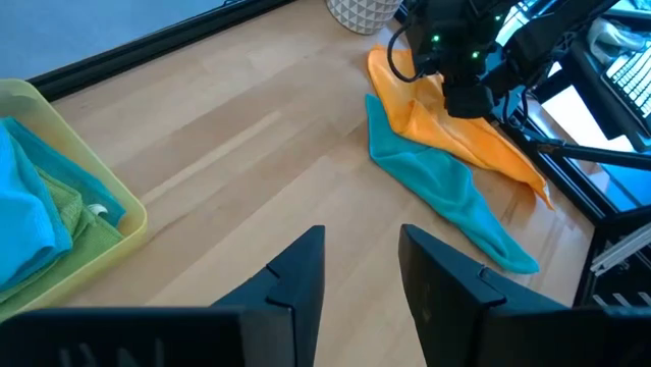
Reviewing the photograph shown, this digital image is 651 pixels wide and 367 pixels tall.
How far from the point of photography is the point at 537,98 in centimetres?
76.4

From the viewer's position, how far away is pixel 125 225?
0.339m

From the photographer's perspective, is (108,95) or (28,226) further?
(108,95)

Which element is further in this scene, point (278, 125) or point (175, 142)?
point (278, 125)

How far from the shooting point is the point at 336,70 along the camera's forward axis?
55.4 centimetres

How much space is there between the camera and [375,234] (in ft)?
1.509

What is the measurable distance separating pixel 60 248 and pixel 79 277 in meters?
0.031

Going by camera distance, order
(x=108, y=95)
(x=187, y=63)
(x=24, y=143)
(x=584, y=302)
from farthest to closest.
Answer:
(x=584, y=302) > (x=187, y=63) > (x=108, y=95) > (x=24, y=143)

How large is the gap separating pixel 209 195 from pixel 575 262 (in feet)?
2.124

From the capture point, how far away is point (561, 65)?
2.723 feet

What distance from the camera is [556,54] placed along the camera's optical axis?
0.543 m

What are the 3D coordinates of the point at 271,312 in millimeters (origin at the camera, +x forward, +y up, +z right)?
(51, -20, -8)

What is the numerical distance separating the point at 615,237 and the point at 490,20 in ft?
1.685

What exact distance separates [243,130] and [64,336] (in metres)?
0.428

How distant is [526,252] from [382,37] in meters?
0.462

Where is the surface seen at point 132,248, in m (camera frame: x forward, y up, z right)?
(0.340, -0.067, -0.199)

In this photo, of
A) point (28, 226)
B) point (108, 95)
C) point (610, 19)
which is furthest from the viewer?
point (610, 19)

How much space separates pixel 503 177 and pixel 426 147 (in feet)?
0.597

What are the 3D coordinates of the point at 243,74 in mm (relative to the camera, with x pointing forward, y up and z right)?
(479, 157, -118)

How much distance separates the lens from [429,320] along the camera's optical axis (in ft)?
0.263

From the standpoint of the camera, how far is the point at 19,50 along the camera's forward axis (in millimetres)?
1194

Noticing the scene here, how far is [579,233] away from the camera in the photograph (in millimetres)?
632

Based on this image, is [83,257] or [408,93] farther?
[408,93]
